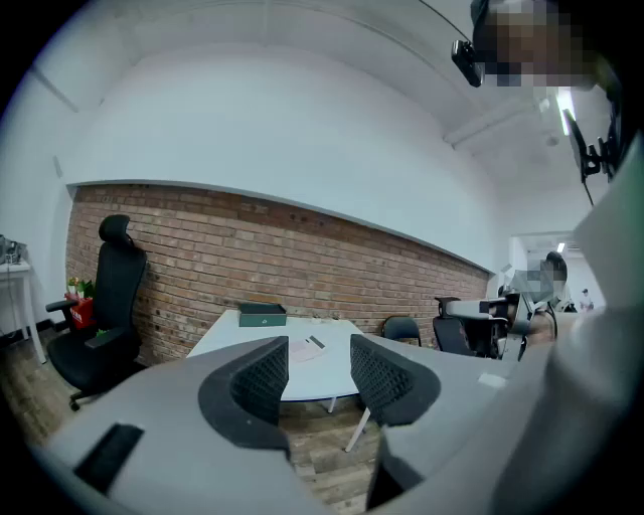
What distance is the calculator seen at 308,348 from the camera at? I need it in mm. 580
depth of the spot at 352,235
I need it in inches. 42.6
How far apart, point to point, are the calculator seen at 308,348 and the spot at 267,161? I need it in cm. 99.8
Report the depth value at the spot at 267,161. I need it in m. 0.772
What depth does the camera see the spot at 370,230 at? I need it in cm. 112.5
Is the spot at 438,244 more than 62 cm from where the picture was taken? yes
